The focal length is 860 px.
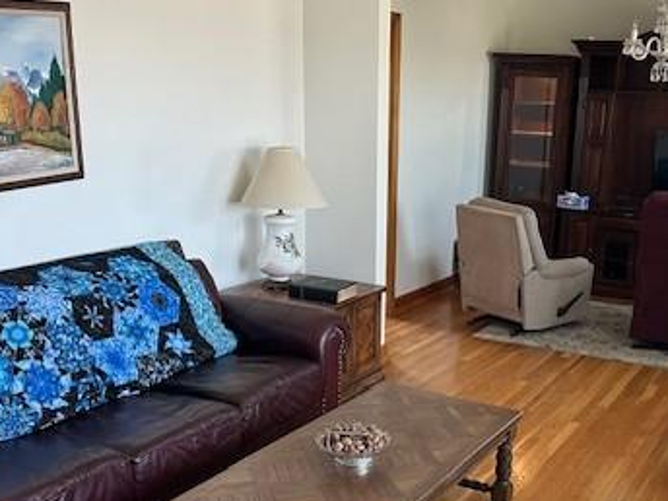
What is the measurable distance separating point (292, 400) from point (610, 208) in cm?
431

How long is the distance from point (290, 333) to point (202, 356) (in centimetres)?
40

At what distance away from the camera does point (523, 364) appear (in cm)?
524

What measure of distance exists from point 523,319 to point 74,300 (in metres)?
3.18

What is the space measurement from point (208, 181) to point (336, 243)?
918 mm

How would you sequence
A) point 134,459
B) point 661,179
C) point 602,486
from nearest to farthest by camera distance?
point 134,459
point 602,486
point 661,179

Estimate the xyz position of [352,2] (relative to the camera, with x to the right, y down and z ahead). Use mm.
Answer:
(113, -1350, 4863)

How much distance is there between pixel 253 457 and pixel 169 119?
6.51ft

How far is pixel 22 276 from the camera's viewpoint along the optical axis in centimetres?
351

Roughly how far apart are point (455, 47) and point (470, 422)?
436 centimetres

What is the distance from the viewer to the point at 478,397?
15.3ft

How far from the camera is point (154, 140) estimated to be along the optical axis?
4.25 metres

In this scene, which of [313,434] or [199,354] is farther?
[199,354]

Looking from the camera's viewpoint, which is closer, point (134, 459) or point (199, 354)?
point (134, 459)

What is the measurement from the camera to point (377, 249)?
5.05 meters

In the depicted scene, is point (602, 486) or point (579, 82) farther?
point (579, 82)

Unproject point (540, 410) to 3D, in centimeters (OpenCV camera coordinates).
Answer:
(110, 86, 448)

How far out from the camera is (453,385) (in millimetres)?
4860

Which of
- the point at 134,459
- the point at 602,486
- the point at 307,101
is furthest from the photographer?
the point at 307,101

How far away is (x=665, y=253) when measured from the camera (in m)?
5.22

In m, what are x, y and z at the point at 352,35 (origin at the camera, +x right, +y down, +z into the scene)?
(0.11, -1.18, 4.90)

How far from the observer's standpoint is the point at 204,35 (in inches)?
176

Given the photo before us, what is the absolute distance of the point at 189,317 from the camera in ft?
12.9
